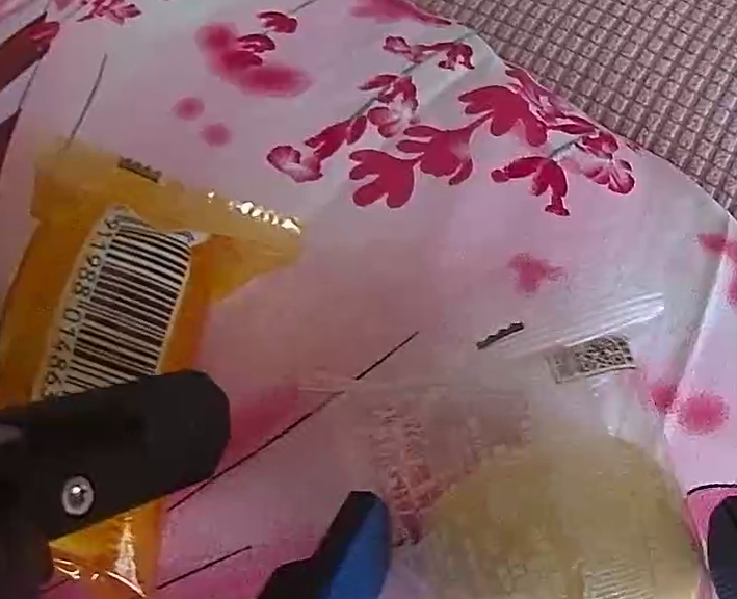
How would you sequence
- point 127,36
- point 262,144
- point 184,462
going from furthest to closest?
point 127,36
point 262,144
point 184,462

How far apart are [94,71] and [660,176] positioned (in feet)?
0.645

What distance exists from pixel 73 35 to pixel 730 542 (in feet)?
0.845

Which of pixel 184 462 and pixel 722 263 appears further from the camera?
pixel 722 263

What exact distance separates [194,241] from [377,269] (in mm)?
52

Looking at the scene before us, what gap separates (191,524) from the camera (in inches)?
5.75

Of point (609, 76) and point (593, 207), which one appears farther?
point (609, 76)

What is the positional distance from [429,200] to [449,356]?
0.147 feet

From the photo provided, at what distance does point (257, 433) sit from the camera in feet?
0.504

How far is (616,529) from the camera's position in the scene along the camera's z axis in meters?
0.098

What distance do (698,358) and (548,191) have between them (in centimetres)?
6.2

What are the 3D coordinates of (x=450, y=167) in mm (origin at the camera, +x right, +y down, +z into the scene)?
(22, -37, 176)

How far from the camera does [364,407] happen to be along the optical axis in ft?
0.498

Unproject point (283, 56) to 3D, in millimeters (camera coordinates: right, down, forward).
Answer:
(-32, -81, 205)

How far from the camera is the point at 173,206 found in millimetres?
140

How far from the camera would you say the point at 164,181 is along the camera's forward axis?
0.148 metres

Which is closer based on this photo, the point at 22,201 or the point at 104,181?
the point at 104,181

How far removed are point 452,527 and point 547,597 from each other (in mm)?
22

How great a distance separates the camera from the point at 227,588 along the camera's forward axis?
0.457ft

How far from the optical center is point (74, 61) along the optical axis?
0.677 feet

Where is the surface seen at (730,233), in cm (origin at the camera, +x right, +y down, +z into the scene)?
(10.7, -2.1, 17.0)

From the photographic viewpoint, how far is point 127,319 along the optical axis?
119 millimetres

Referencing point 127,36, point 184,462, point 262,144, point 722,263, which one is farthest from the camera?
point 127,36
